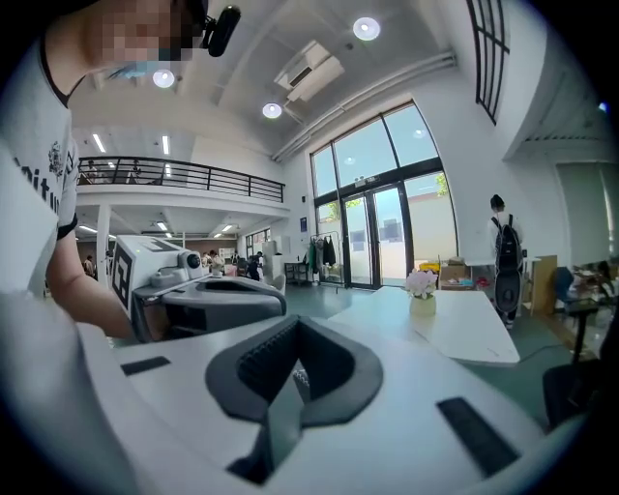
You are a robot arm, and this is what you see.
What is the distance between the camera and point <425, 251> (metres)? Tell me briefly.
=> 2.47 meters or so.
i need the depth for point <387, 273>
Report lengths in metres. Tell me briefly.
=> Approximately 3.09 meters.
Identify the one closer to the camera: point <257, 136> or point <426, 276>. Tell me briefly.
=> Point <426, 276> is closer to the camera.
